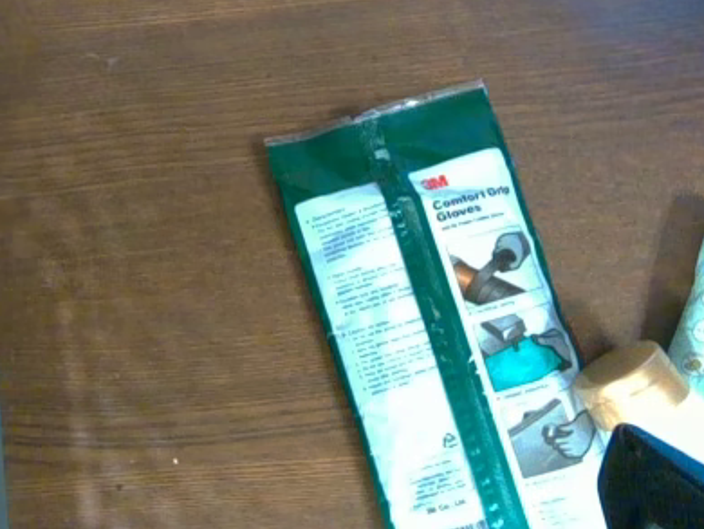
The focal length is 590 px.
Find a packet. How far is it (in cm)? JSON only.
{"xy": [455, 354], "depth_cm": 32.9}
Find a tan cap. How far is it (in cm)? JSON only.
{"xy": [630, 385], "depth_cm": 29.4}
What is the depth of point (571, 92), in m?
0.361
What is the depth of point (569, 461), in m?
0.317
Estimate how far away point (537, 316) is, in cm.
32.9
